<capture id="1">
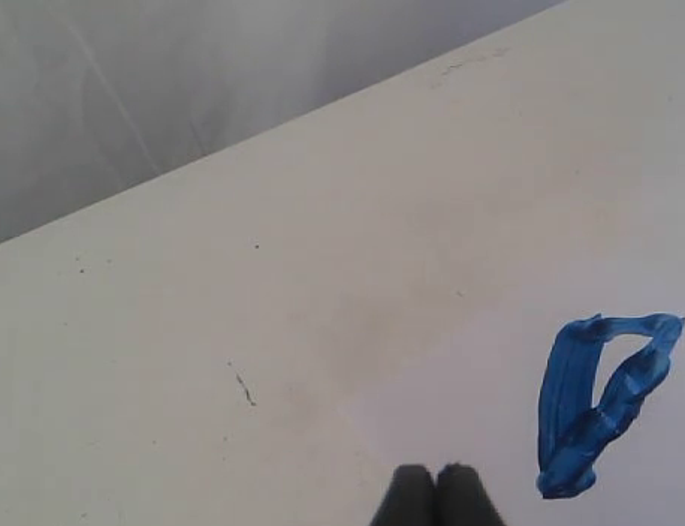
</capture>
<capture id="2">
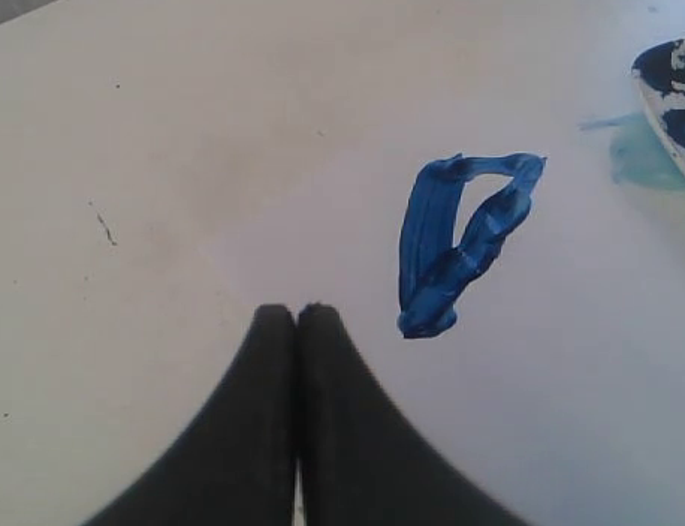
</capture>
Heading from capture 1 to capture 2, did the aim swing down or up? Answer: Down.
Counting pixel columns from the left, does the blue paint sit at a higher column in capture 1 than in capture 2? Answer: Yes.
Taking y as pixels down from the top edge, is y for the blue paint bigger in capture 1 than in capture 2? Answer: Yes.
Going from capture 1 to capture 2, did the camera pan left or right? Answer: Right.
